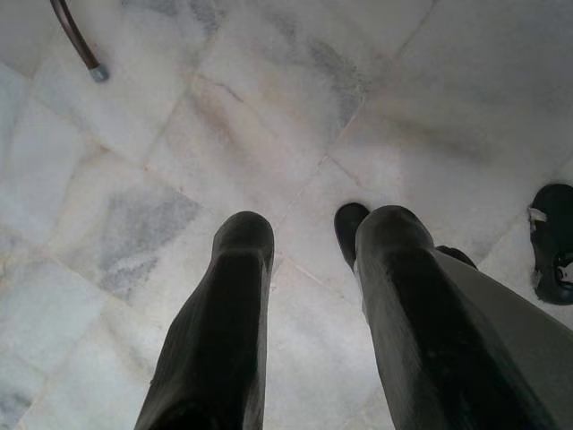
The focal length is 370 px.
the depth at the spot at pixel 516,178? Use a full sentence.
Relative to the camera, the spot at pixel 516,178 sits at a depth of 21.3 inches.
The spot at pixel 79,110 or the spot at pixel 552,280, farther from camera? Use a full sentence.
Between the spot at pixel 79,110 and the spot at pixel 552,280, the one lying at greater depth is the spot at pixel 79,110.
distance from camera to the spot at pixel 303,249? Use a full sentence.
The camera is separated from the spot at pixel 303,249 by 23.3 inches.
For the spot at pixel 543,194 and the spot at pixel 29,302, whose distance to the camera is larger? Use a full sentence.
For the spot at pixel 543,194 versus the spot at pixel 29,302, the deeper object is the spot at pixel 29,302.
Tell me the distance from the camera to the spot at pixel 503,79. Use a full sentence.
The depth at the spot at pixel 503,79 is 20.8 inches.
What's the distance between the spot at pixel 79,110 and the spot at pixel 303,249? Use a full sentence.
The distance separating the spot at pixel 79,110 and the spot at pixel 303,249 is roughly 17.6 inches.
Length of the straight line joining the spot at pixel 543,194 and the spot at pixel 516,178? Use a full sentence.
The distance separating the spot at pixel 543,194 and the spot at pixel 516,178 is roughly 1.7 inches.
